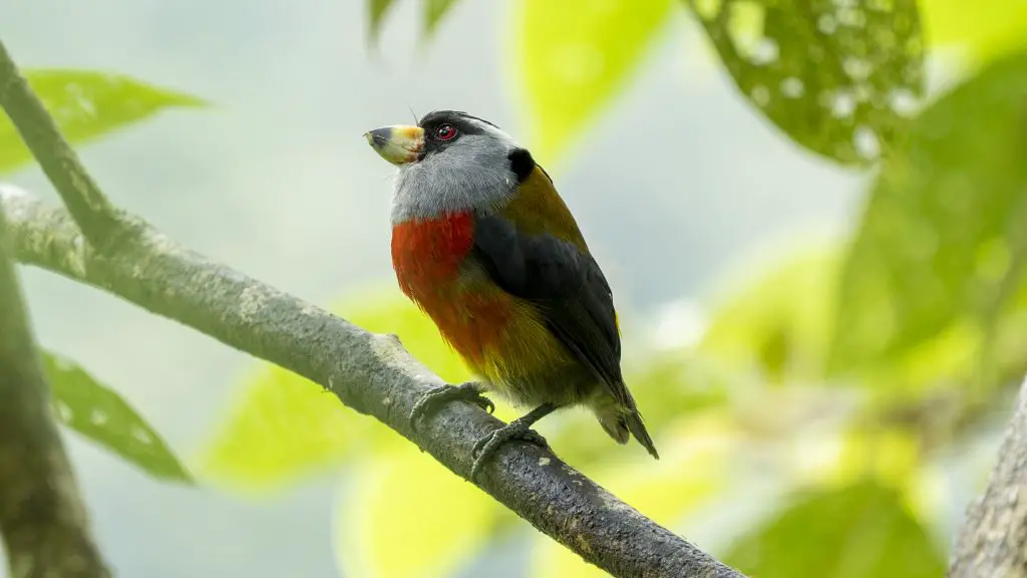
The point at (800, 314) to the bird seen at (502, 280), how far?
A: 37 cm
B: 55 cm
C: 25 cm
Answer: C
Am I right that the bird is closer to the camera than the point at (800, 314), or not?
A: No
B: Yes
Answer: B
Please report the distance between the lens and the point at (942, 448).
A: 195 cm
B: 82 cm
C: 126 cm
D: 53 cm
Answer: B
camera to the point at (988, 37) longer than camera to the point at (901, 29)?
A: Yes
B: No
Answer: A
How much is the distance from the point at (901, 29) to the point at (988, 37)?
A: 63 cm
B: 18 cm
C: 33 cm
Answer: B
